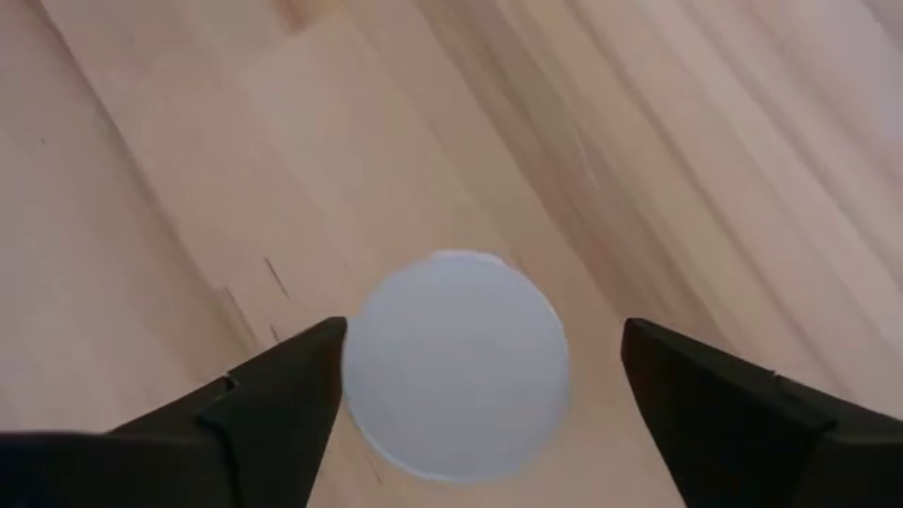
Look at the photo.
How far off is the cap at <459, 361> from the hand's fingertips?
2.1 cm.
